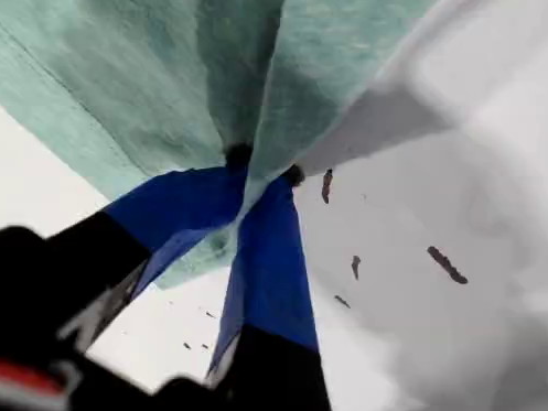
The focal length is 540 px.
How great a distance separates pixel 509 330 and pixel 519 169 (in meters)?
0.07

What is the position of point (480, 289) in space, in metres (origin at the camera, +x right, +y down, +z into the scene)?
(0.066, 0.027, 0.177)

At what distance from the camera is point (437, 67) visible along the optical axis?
0.426 ft

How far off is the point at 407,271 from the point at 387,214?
26mm

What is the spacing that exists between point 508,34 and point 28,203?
175 mm

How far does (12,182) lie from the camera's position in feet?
0.66

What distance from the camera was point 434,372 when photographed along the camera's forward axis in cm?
20.8

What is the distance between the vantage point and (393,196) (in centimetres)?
16.1

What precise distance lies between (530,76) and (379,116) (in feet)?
0.11

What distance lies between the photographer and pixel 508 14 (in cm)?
11.7

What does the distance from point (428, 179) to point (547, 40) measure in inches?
1.83

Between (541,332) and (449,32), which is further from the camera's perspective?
(541,332)

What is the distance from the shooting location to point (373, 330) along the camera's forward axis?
0.20m

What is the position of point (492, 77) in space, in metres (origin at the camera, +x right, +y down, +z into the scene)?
(0.050, -0.029, 0.128)

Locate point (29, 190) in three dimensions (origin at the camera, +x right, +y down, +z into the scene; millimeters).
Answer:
(-93, -6, 203)

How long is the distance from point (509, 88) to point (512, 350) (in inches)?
4.01

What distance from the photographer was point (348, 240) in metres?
0.18

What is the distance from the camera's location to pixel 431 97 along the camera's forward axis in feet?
0.45

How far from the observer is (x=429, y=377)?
0.21 meters

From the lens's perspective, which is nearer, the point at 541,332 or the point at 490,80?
the point at 490,80

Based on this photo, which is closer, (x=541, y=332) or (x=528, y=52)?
(x=528, y=52)
